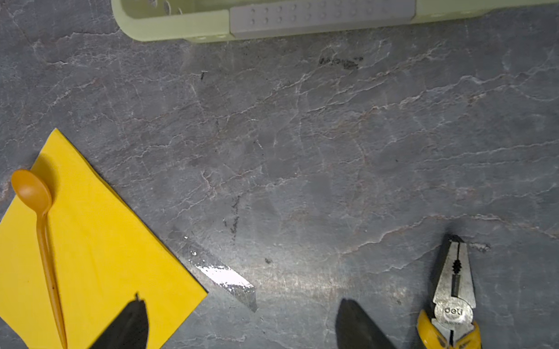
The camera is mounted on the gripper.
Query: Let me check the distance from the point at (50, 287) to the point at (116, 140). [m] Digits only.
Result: 0.158
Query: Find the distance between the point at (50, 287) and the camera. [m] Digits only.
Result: 0.284
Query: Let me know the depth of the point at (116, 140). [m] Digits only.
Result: 0.251
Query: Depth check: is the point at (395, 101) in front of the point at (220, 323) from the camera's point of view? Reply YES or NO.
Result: YES.
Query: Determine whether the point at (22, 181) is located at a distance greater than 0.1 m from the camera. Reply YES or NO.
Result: YES.
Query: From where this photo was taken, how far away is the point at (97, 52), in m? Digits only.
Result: 0.239
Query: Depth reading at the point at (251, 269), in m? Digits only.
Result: 0.251
